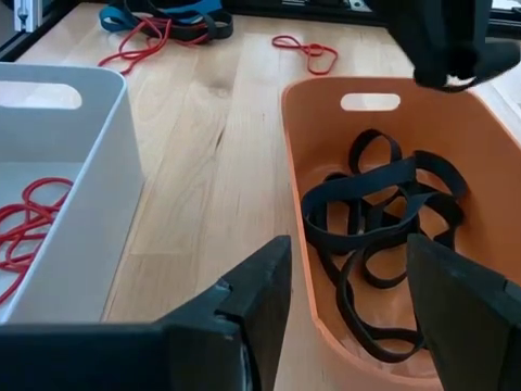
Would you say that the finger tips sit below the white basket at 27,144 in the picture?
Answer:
yes
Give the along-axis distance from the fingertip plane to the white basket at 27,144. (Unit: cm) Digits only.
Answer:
16.0
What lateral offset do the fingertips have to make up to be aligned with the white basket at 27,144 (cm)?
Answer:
left by 22.0
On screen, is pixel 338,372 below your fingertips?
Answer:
yes
